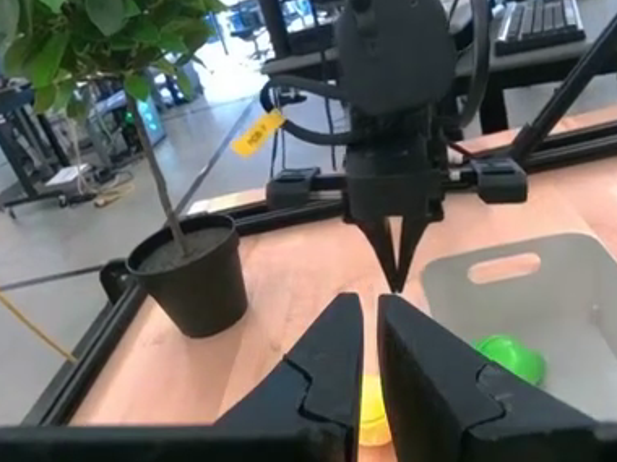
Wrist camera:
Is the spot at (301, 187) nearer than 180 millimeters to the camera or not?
No
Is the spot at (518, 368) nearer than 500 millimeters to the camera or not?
Yes
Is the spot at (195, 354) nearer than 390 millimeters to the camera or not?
No
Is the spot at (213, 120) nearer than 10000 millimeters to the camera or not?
Yes
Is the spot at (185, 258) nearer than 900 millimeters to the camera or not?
Yes
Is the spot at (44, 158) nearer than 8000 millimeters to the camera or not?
Yes
